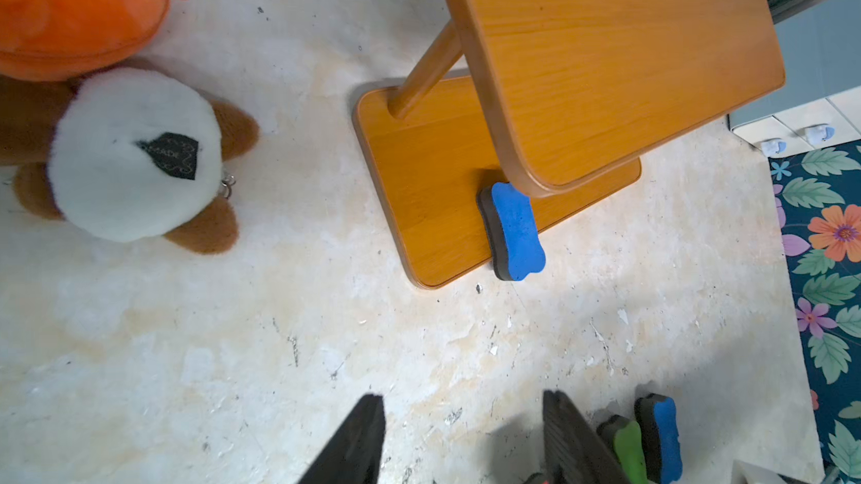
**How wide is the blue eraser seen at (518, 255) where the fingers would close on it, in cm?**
3.7 centimeters.

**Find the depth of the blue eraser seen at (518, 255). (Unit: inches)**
10.0 inches.

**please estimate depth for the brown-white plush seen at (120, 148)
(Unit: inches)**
5.7 inches.

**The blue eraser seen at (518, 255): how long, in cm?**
6.9 centimeters.

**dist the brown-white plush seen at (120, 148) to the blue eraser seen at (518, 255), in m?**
0.220 meters.

